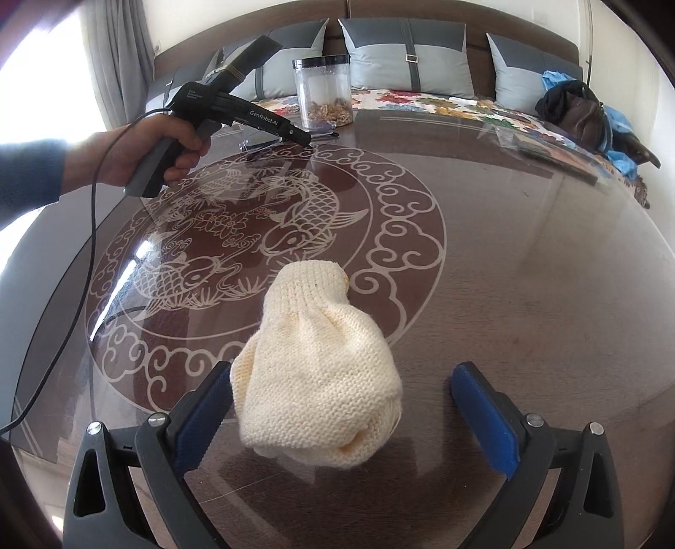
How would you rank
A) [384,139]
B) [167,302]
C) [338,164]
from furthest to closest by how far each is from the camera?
[384,139] > [338,164] > [167,302]

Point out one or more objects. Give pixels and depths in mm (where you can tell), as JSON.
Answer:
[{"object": "bright window", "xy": [38, 76]}, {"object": "grey curtain", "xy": [122, 55]}, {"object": "brown-backed sofa", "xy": [422, 8]}, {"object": "table", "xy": [527, 262], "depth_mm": 153}]

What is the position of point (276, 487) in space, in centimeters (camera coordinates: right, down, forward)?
(-2.9, 8.8, 8.9)

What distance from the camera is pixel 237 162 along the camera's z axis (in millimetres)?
295

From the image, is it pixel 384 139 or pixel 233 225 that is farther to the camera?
pixel 384 139

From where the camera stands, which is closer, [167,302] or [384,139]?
[167,302]

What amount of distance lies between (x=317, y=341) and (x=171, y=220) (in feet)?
0.802

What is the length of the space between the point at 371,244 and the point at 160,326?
0.517ft

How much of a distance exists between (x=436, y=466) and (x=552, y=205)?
269 mm

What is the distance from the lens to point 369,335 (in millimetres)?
87

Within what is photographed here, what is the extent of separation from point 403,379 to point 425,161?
0.234 meters

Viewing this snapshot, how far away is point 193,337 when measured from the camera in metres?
0.140

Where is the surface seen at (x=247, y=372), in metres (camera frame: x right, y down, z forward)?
(-0.034, 0.030, 0.086)

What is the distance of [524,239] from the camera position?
0.549ft

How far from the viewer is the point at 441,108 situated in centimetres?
64.5

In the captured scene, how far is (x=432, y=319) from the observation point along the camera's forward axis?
135 millimetres

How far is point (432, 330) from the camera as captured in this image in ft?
0.429

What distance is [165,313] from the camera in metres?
0.153
